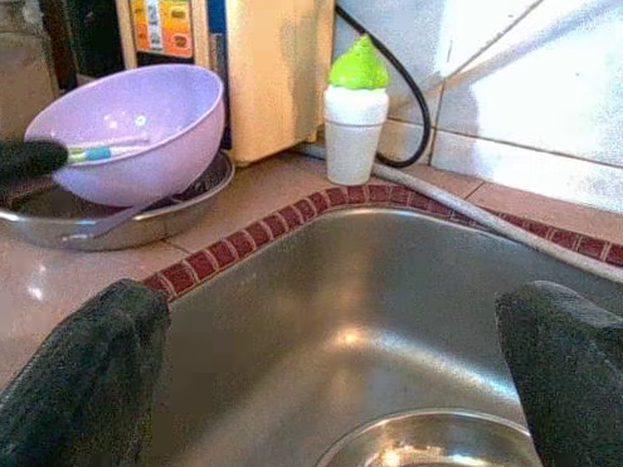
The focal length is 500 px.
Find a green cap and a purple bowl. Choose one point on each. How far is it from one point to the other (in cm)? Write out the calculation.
Green cap: pixel (359, 69), depth ≈ 39.6 cm
Purple bowl: pixel (165, 102), depth ≈ 40.3 cm
Gap across the image ≈ 15.6 cm
Depth gap = 40.3 − 39.6 = 0.7 cm
Distance = √(gap across the image² + depth gap²) = √(15.6² + 0.7²) = 15.6 cm
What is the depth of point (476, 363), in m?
0.427
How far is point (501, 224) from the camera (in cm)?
38.8
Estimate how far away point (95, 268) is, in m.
0.313
